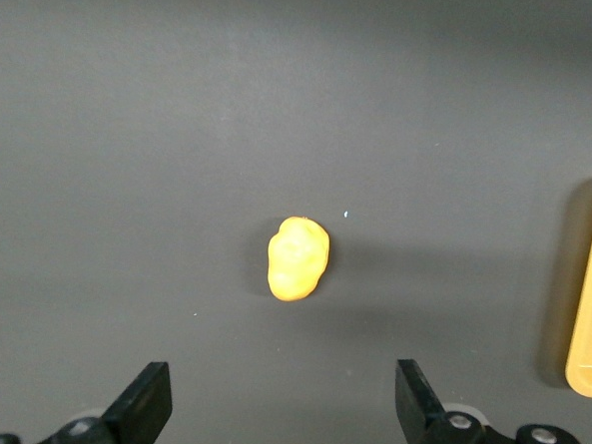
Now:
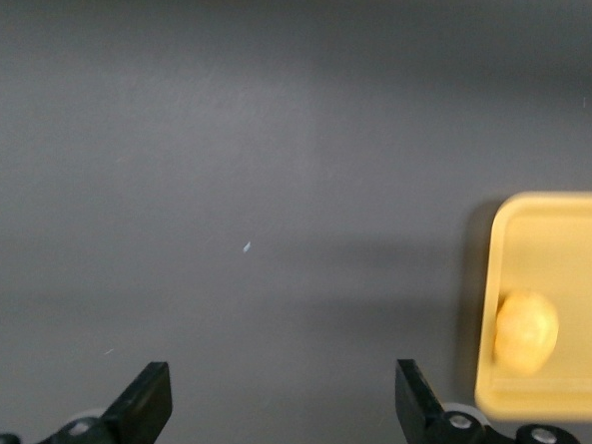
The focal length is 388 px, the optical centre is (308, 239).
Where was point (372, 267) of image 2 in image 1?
[469, 247]
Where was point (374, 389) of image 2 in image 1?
[459, 371]
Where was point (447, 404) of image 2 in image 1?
[531, 390]
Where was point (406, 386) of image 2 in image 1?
on the gripper
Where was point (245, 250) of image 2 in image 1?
[342, 224]
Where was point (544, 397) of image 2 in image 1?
out of view
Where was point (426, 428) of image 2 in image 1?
on the gripper
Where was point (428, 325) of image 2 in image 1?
[519, 309]
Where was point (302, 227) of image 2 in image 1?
[402, 203]
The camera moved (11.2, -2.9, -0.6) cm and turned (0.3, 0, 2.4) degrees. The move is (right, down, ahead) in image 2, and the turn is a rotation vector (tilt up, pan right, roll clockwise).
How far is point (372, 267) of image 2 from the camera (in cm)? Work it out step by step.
Match in image 1: (469, 247)
Lens distortion: small
Corrected for the turn = (469, 247) rotated by (-0.3, 0, -2.4) degrees = (469, 242)
Disparity in x = 469 − 372 = 97 px
Pixels from centre = 469 − 308 = 161 px
Depth = (focal length × move right − pixels from centre × move ahead) / disparity = (388 × 11.2 − 161 × (-0.6)) / 97 = (4345.6 − (-96.6)) / 97 = 4442.2 / 97 = 45.8 cm
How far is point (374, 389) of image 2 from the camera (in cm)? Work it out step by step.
Match in image 1: (459, 371)
Lens distortion: small
Corrected for the turn = (459, 371) rotated by (-0.3, 0, -2.4) degrees = (465, 367)
Disparity in x = 465 − 374 = 91 px
Pixels from centre = 465 − 308 = 157 px
Depth = (focal length × move right − pixels from centre × move ahead) / disparity = (388 × 11.2 − 157 × (-0.6)) / 91 = (4345.6 − (-94.2)) / 91 = 4439.8 / 91 = 48.8 cm
